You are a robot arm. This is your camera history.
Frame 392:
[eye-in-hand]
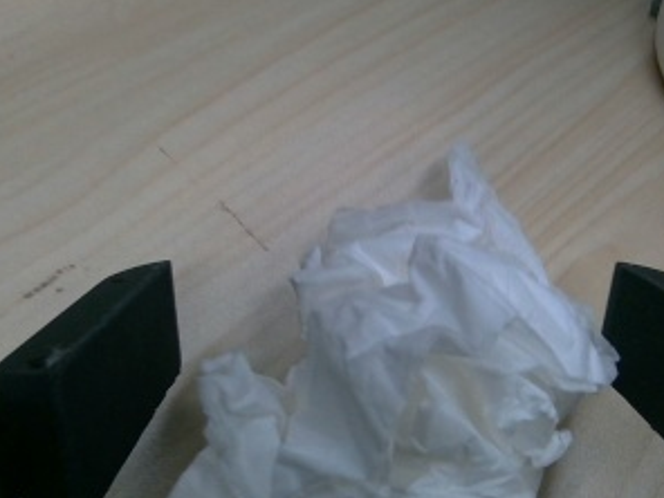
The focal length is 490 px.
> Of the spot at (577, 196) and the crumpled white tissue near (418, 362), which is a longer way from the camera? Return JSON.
{"value": "spot at (577, 196)"}
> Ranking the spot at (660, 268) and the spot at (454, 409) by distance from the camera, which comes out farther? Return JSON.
{"value": "spot at (660, 268)"}
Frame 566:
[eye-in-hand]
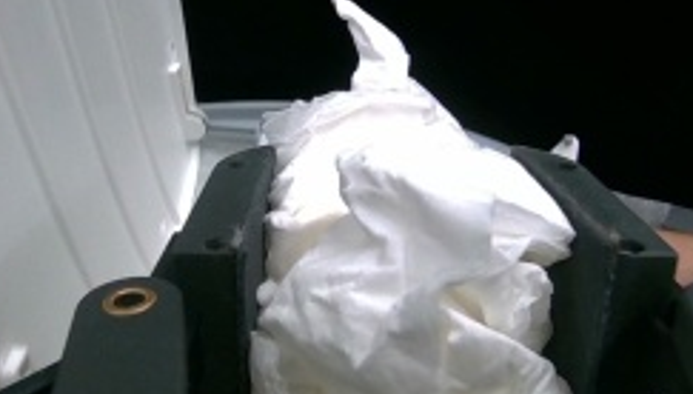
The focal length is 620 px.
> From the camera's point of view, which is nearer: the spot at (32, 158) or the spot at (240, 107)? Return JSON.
{"value": "spot at (32, 158)"}
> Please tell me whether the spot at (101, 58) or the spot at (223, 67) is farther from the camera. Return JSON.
{"value": "spot at (223, 67)"}
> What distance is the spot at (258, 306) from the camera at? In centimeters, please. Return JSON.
{"value_cm": 8.2}
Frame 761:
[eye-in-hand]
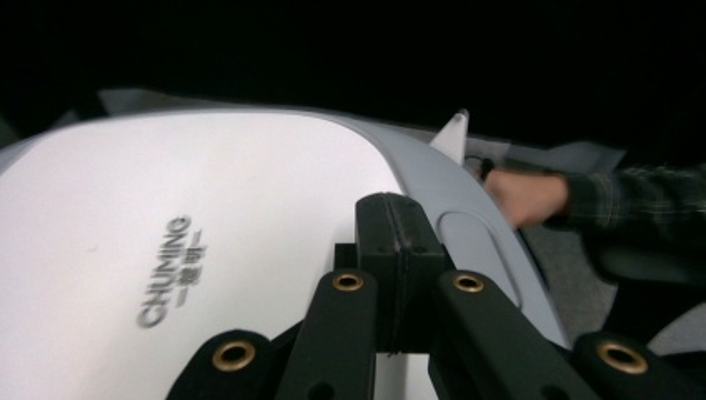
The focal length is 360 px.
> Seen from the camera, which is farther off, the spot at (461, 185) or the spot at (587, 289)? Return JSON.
{"value": "spot at (587, 289)"}
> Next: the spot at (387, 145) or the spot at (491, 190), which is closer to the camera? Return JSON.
{"value": "spot at (387, 145)"}
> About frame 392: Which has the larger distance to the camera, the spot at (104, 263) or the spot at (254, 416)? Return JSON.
{"value": "spot at (104, 263)"}
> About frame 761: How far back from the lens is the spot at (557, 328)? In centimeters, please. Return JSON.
{"value_cm": 10.6}
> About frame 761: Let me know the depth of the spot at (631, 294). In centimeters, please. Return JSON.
{"value_cm": 39.7}
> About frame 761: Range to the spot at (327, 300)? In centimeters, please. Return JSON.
{"value_cm": 6.6}
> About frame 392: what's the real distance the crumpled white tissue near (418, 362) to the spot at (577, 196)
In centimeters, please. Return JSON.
{"value_cm": 9.6}
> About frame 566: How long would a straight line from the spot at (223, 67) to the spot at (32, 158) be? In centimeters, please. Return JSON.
{"value_cm": 129.0}
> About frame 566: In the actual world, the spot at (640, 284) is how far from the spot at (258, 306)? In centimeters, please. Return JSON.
{"value_cm": 4.7}
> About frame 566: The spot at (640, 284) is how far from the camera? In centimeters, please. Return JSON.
{"value_cm": 7.4}
